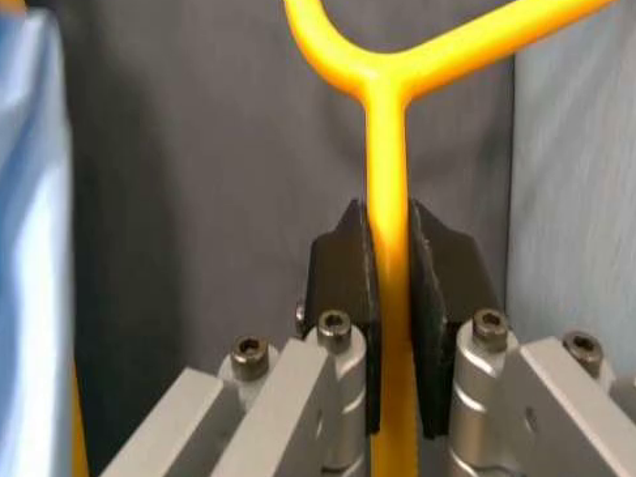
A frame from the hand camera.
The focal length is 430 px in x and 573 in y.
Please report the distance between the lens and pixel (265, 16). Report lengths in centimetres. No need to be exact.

About 21 cm.

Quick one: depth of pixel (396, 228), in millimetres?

About 116 mm.

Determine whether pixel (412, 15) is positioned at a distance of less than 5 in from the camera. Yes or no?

No.

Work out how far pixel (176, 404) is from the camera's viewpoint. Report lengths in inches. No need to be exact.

About 3 in.

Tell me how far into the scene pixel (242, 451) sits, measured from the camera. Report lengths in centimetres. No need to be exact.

About 6 cm.

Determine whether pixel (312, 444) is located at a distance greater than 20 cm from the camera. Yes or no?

No.

